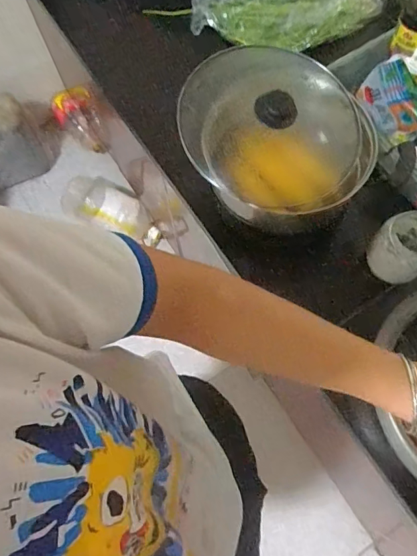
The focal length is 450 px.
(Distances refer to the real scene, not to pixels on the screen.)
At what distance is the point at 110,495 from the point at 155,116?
100.6cm

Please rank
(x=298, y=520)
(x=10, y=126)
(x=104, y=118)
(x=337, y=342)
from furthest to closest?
(x=104, y=118) > (x=10, y=126) > (x=298, y=520) > (x=337, y=342)

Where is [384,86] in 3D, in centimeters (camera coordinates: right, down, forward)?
(30.5, -33.3, 74.3)

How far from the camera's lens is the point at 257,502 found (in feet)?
2.377

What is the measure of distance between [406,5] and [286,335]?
1.937ft

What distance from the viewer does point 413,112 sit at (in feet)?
2.377

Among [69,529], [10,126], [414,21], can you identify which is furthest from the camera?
[10,126]

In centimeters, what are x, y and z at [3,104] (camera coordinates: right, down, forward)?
(-69.1, -59.5, 150.3)

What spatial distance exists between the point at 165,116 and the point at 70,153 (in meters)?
0.836

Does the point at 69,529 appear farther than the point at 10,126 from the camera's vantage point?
No

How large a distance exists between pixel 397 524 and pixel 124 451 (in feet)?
3.600

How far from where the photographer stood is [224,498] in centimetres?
51.1

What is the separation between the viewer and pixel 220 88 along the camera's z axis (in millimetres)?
666

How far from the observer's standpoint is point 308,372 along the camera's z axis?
0.381 meters

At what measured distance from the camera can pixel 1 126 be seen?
148.6cm

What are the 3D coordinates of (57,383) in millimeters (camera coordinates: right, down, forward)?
(-88, 61, 274)

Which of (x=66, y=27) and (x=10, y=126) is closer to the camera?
(x=66, y=27)

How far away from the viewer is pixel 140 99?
1103 mm

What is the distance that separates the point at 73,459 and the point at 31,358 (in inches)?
2.33

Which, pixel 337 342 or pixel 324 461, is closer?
pixel 337 342

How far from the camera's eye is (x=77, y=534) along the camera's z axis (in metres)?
0.246

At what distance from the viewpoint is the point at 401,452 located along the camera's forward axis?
1.738 ft

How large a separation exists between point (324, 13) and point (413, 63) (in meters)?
0.252
